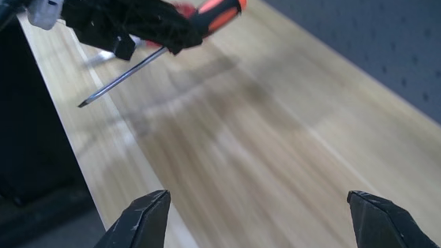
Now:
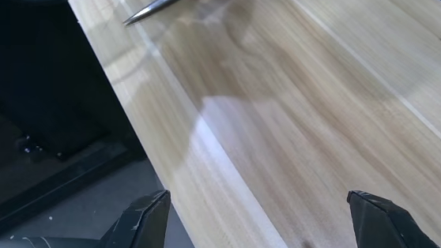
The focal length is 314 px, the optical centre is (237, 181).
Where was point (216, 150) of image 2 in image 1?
[145, 170]
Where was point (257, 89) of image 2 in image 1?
[187, 121]
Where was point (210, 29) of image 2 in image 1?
[153, 74]
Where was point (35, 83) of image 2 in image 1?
[0, 128]
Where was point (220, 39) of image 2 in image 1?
[161, 81]
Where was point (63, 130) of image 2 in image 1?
[25, 176]
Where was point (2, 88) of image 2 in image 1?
out of view
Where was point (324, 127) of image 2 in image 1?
[242, 151]
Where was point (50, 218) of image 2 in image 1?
out of view
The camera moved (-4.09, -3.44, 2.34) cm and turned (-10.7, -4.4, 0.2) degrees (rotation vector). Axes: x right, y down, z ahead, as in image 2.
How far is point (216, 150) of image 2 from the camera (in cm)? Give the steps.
Same point in image 1: (145, 170)
Lens distortion: small
Without the rotation = (145, 170) rotated by (10.7, 4.4, -0.2) degrees = (169, 111)
Shift in x = 169 - 216 = -47 px
Pixels from centre = 169 - 237 = -68 px
Depth = (focal length * move right - pixels from centre * move ahead) / shift = (314 * (-4.09) - (-68) * 2.34) / (-47) = (-1284.26 - (-159.12)) / (-47) = -1125.14 / (-47) = 23.9 cm
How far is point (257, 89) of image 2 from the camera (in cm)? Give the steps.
Same point in image 1: (187, 121)
Lens distortion: small
Without the rotation = (187, 121) rotated by (10.7, 4.4, -0.2) degrees = (209, 58)
Shift in x = 209 - 257 = -48 px
Pixels from centre = 209 - 237 = -28 px
Depth = (focal length * move right - pixels from centre * move ahead) / shift = (314 * (-4.09) - (-28) * 2.34) / (-48) = (-1284.26 - (-65.52)) / (-48) = -1218.74 / (-48) = 25.4 cm
